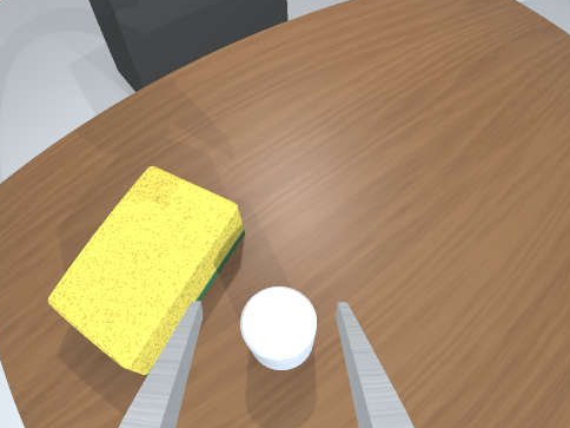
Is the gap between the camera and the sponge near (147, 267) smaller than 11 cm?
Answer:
Nope
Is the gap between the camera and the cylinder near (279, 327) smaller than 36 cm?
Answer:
Yep
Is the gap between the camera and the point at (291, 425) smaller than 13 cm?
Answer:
Nope
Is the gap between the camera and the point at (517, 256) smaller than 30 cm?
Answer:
Yep
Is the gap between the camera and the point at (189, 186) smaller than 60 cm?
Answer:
Yep
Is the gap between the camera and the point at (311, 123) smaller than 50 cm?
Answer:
Yep
